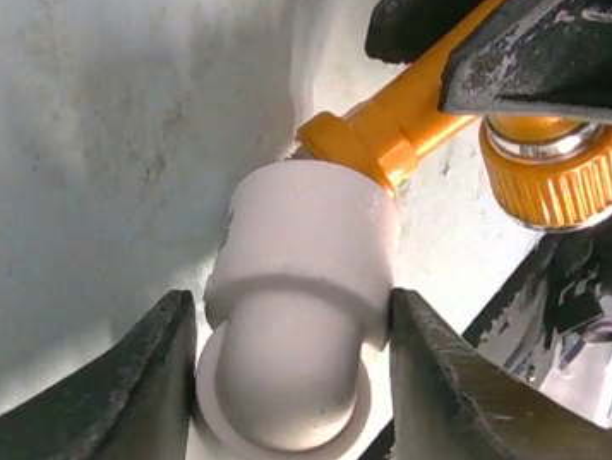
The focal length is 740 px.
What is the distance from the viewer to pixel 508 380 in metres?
0.099

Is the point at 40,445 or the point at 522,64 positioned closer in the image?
the point at 40,445

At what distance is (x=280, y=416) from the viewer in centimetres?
12.5

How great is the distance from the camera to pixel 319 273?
13.2 centimetres

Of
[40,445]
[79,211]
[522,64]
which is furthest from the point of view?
[522,64]

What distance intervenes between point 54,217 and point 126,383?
0.042 metres

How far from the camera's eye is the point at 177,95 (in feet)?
0.464

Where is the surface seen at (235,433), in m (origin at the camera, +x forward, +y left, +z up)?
(0.129, 0.012, -0.035)

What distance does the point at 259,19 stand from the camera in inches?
6.15

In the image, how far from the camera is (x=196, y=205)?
15.5 centimetres

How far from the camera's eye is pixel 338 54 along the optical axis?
187 millimetres

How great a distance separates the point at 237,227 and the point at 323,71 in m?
0.057

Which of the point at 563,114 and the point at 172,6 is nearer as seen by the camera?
the point at 172,6

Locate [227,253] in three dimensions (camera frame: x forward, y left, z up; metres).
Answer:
(0.142, 0.015, -0.004)

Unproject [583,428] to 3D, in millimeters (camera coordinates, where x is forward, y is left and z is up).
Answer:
(81, -31, -22)

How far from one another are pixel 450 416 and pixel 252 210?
67 mm

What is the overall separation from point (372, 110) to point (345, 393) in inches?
2.51

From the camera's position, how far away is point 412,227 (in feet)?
0.843

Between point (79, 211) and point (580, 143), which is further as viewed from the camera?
point (580, 143)

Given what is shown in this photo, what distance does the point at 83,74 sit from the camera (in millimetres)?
121

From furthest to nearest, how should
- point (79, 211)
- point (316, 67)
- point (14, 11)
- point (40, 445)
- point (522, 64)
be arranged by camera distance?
point (316, 67) > point (522, 64) > point (79, 211) > point (14, 11) > point (40, 445)

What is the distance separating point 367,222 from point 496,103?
39mm

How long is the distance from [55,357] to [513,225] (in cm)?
27.6
